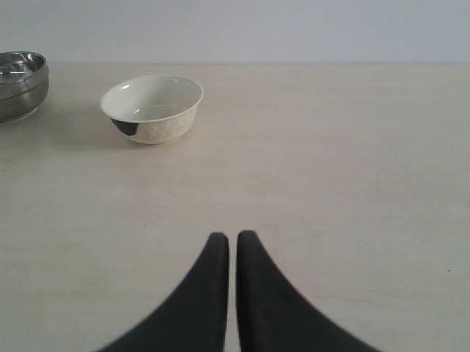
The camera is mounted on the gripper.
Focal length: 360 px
| the small cream-white bowl est. width | 0.111 m. |
| depth of the small cream-white bowl | 0.503 m. |
